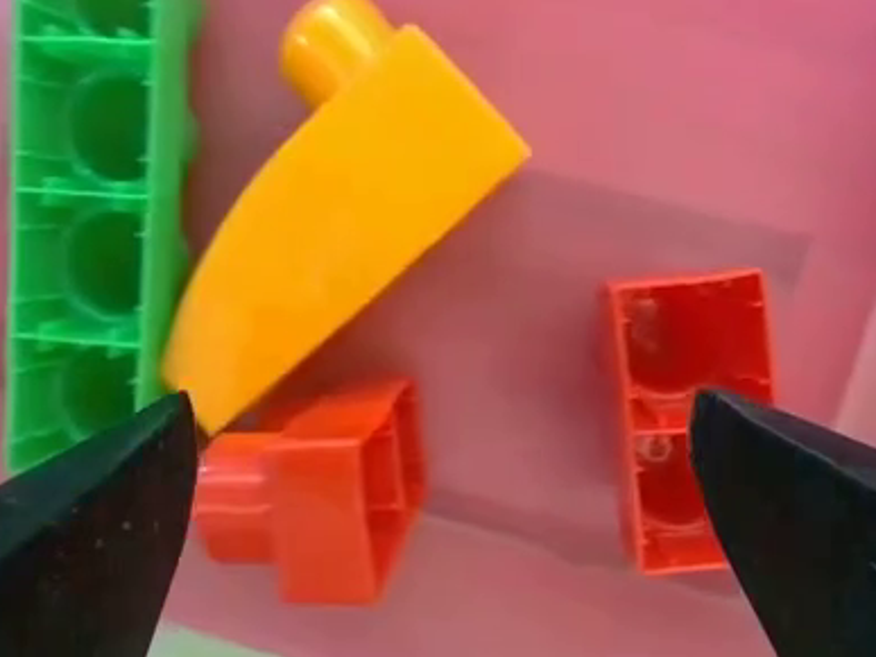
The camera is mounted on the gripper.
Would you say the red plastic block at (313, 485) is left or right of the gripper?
left
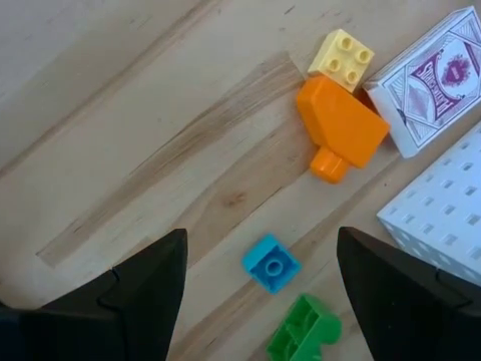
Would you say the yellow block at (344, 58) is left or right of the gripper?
right
